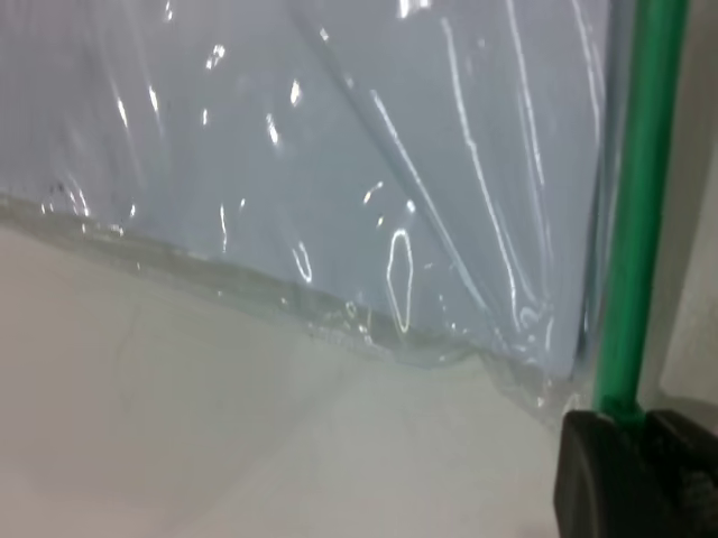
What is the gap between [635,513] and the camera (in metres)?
0.091

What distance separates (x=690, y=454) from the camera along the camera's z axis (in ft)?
0.358

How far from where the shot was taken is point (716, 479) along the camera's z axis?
0.336 ft

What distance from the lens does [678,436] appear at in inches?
4.46

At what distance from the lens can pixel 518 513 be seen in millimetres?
154

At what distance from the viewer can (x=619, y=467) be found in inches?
4.05
